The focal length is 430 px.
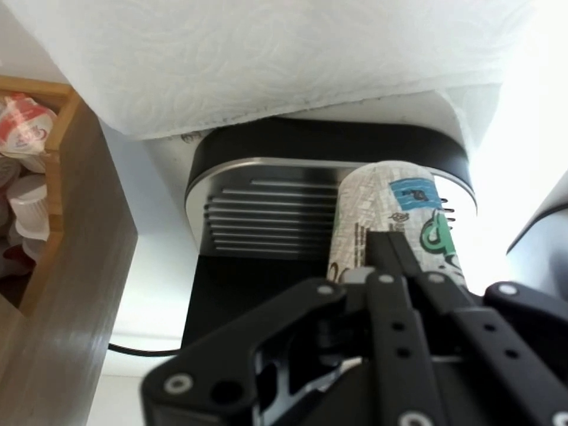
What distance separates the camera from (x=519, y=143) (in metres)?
0.281

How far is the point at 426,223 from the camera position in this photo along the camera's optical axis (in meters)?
0.208

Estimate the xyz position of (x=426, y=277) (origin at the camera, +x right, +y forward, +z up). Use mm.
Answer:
(42, 127, -19)

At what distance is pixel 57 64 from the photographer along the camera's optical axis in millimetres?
239

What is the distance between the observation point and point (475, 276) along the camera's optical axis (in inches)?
17.18

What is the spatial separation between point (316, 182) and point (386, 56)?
8.1 cm

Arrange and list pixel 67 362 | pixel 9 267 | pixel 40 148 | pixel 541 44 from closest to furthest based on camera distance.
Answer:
pixel 541 44, pixel 40 148, pixel 67 362, pixel 9 267

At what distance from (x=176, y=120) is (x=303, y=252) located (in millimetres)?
136

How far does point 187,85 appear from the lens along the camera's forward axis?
24.6 centimetres

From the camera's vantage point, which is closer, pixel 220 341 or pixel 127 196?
pixel 220 341

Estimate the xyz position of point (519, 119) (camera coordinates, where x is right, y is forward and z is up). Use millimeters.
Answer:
(147, 264, 58)

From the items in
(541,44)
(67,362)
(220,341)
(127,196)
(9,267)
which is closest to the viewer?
(220,341)

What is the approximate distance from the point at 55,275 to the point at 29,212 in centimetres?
4.8

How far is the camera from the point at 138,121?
27.0 centimetres

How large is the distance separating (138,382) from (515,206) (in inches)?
30.22

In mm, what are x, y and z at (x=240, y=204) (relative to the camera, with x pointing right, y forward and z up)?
(-28, 288, 6)

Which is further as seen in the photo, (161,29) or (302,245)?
(302,245)

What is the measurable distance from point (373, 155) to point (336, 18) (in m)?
0.079

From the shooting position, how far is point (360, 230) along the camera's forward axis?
212 millimetres

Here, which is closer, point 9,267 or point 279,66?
point 279,66

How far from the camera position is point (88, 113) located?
0.893 ft

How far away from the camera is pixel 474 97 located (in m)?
0.251

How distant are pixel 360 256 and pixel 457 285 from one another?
0.078 metres
